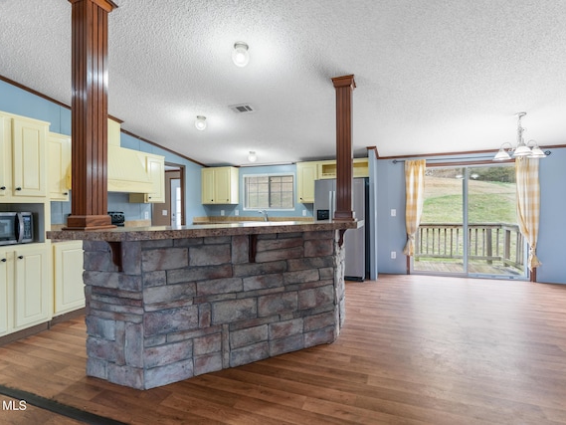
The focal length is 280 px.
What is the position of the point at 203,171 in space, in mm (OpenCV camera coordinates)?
(-1661, -857, 5988)

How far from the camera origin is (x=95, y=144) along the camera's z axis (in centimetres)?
180

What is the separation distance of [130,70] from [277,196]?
3.39 meters

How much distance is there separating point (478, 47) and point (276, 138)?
112 inches

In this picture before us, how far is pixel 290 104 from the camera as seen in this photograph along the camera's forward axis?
3.36 m

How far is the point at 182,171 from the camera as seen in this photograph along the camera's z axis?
5.59 m

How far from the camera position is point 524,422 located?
4.80 ft

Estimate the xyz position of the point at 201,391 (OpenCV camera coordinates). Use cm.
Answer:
(-51, 113, 180)

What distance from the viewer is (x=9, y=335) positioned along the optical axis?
2.63 metres

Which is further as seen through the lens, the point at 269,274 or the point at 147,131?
the point at 147,131

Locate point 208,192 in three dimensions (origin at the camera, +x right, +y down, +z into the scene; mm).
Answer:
(-1552, -417, 5969)

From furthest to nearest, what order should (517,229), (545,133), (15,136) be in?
(517,229) > (545,133) > (15,136)

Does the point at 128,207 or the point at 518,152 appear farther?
the point at 128,207

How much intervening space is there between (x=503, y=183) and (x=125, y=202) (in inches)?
238

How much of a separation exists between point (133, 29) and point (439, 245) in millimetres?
5395

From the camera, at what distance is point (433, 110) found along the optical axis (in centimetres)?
325

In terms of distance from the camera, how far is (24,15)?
87.9 inches

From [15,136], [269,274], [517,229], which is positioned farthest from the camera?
[517,229]

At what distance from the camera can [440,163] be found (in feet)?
15.5

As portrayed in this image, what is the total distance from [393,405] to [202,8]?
289 centimetres

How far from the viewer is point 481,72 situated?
2.46m

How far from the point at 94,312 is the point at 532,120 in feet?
16.1

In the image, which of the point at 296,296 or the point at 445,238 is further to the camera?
the point at 445,238
